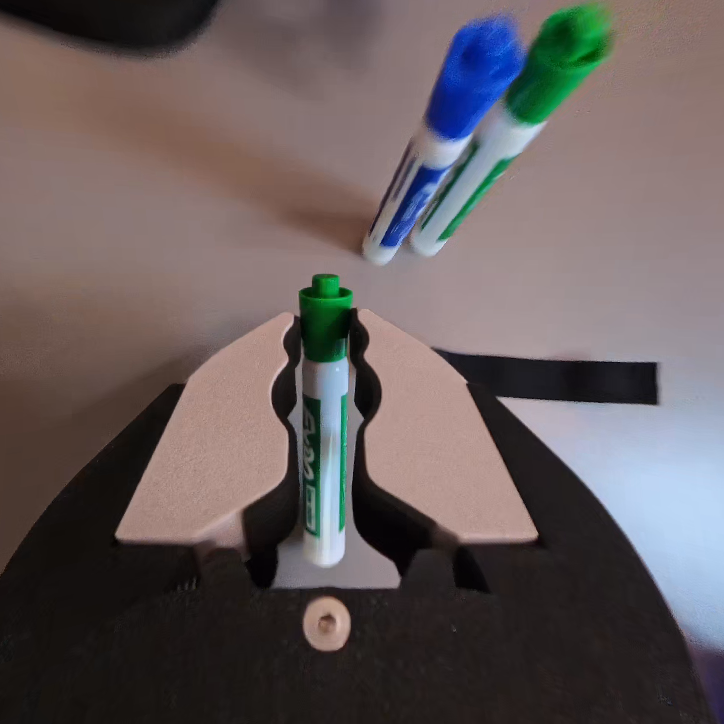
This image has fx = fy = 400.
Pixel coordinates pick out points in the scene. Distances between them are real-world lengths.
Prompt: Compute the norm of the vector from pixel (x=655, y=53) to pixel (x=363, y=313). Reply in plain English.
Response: Between pixel (x=655, y=53) and pixel (x=363, y=313), the distance is 0.296m.

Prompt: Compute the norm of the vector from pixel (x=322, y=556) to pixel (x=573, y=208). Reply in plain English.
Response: Between pixel (x=322, y=556) and pixel (x=573, y=208), the distance is 0.228m.

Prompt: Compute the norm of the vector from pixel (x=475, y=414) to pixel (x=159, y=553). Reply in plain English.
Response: Between pixel (x=475, y=414) and pixel (x=159, y=553), the distance is 0.065m.

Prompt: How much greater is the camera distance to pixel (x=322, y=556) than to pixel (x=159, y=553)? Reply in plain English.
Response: Along the depth axis, pixel (x=322, y=556) lies beyond pixel (x=159, y=553) by 0.106m.

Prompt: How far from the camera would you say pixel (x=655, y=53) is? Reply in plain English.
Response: Pixel (x=655, y=53) lies at roughly 0.265m from the camera.

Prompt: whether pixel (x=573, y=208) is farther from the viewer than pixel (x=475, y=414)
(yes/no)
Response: yes

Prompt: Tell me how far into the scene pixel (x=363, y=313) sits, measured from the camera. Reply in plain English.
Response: The camera sees pixel (x=363, y=313) at a depth of 0.123m.

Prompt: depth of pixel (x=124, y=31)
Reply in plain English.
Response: Pixel (x=124, y=31) sits 0.188m from the camera.

